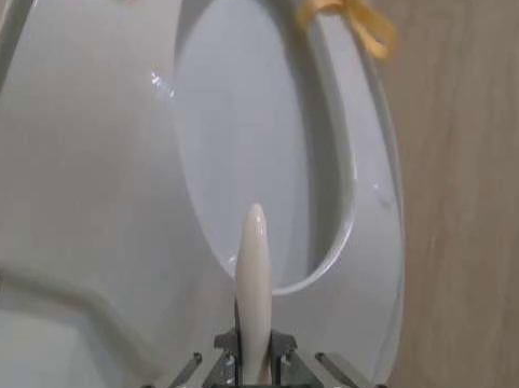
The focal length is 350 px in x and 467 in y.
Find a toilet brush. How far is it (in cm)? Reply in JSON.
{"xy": [255, 285], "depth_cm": 18.8}
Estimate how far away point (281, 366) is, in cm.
17.1
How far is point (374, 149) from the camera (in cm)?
39.8
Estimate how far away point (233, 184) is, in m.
0.360
